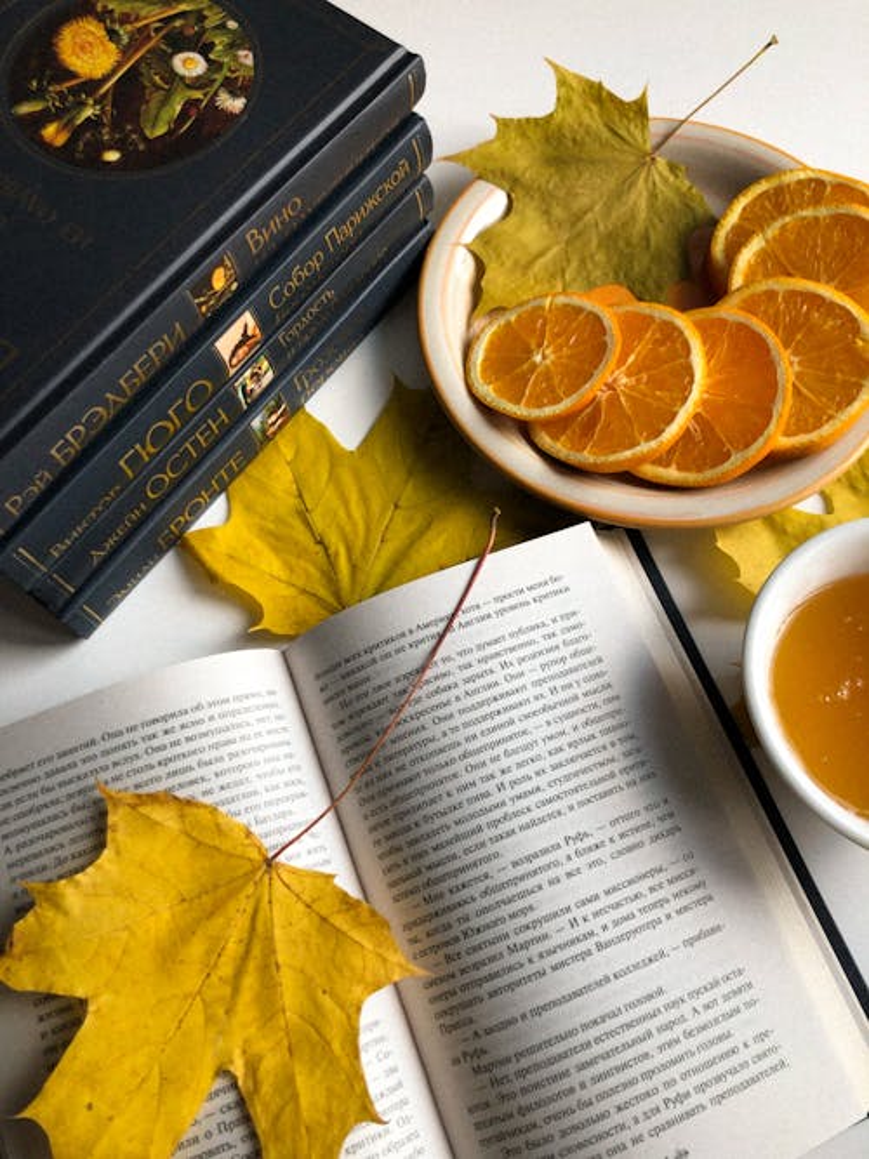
the dried orange slice at (729, 403) length: 0.061 m.
the green-yellow maple leaf at (355, 513) z distance from camera: 0.638 m.
the hardcover book at (228, 403) len: 0.200 m.
the maple leaf stem at (404, 702) measured length: 0.138 m.
